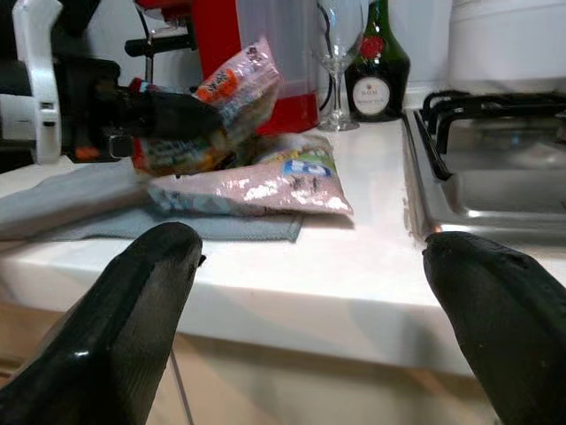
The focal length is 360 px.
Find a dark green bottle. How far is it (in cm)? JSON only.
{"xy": [378, 74], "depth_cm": 52.2}
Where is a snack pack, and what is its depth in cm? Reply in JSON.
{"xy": [292, 176], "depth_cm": 22.1}
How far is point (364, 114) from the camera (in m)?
0.552
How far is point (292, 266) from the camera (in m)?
0.174
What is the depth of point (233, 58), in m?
0.223
